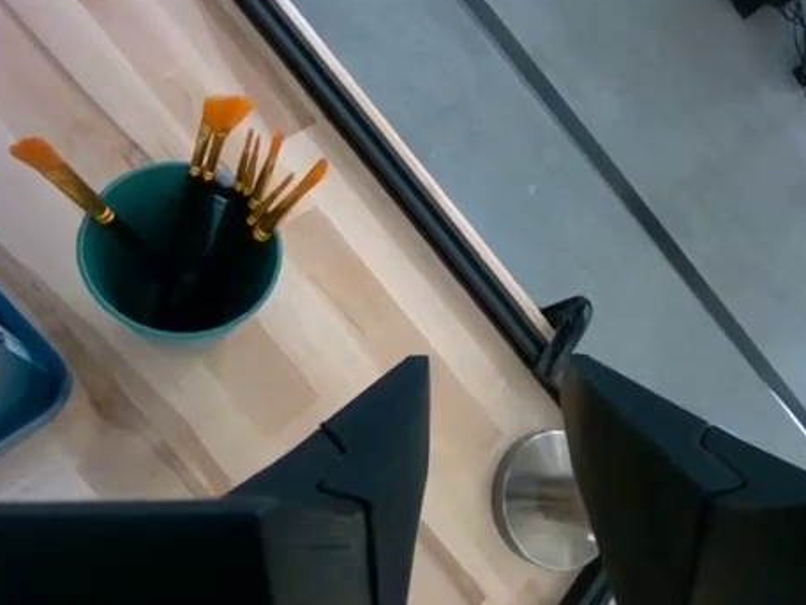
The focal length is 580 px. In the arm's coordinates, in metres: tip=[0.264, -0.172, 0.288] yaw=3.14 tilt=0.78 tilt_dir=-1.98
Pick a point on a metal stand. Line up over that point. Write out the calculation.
Metal stand: at (537, 501)
Spot straight below the gripper: (303, 460)
Error right in the image: about 0.165 m
Error up in the image: about -0.026 m
Image right, in the arm's axes = (cos(yaw), sin(yaw)) = (cos(3.14), sin(3.14)) = (-1.000, 0.002)
Image up, in the arm's axes = (-sin(yaw), cos(yaw)) = (-0.002, -1.000)
Move = error right * image right + error up * image up = 0.165 * (-1.000, 0.002) + (-0.026) * (-0.002, -1.000) = (-0.165, 0.026) m
Target = tip + move = (0.264, -0.172) + (-0.165, 0.026) = (0.099, -0.146) m
Length of the move = sqrt((-0.165)^2 + 0.026^2) = 0.167 m
Lined up before the move (within 0.02 m)? 0.167 >= 0.02, so no
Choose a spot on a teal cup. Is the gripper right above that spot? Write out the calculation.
Teal cup: at (141, 194)
Spot straight below the gripper: (303, 460)
Error right in the image: about -0.101 m
Error up in the image: about 0.113 m
Image right, in the arm's axes = (cos(yaw), sin(yaw)) = (cos(3.14), sin(3.14)) = (-1.000, 0.002)
Image up, in the arm's axes = (-sin(yaw), cos(yaw)) = (-0.002, -1.000)
Move = error right * image right + error up * image up = -0.101 * (-1.000, 0.002) + 0.113 * (-0.002, -1.000) = (0.101, -0.113) m
Target = tip + move = (0.264, -0.172) + (0.101, -0.113) = (0.365, -0.285) m
Length of the move = sqrt(0.101^2 + (-0.113)^2) = 0.152 m
Lined up (within 0.02 m)? 0.152 >= 0.02, so no
